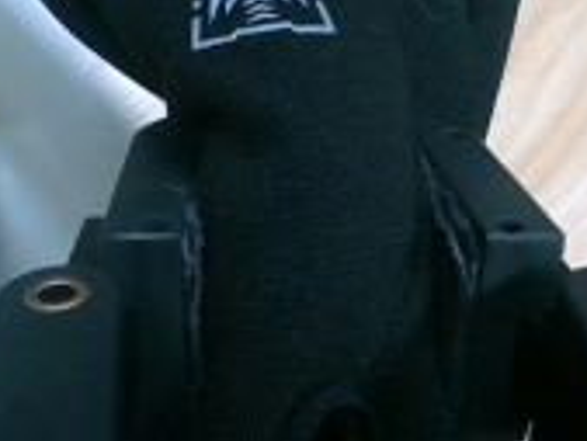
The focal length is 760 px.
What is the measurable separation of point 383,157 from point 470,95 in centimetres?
3.1

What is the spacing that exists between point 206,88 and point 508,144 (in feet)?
0.784

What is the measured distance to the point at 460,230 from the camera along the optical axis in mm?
86

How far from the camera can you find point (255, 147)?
9.1 centimetres

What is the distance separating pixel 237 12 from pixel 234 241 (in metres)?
0.030

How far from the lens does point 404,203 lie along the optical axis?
0.296 feet

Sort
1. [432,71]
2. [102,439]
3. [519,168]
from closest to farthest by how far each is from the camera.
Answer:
[102,439] < [432,71] < [519,168]

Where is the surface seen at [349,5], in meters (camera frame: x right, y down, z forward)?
(0.007, -0.028, 0.097)

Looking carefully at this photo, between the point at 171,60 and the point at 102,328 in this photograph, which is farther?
the point at 171,60

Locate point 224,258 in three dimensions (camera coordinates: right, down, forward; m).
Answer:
(-0.008, 0.004, 0.088)

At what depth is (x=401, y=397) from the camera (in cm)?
8.8

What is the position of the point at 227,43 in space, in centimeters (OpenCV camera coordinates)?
(-0.8, -2.3, 9.5)

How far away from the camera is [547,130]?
1.047 ft

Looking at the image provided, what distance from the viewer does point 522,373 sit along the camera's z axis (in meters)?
0.086

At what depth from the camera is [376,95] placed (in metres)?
0.093

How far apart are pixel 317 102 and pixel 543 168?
242 mm

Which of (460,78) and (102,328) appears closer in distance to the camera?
(102,328)

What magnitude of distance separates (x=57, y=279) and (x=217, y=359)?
0.82 inches

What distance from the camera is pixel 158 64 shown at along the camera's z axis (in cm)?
9.9

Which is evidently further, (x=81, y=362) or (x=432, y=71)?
(x=432, y=71)

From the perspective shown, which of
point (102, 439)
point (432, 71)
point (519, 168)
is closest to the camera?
point (102, 439)

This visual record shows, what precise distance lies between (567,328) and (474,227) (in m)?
0.014

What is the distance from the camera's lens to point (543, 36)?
0.335 m
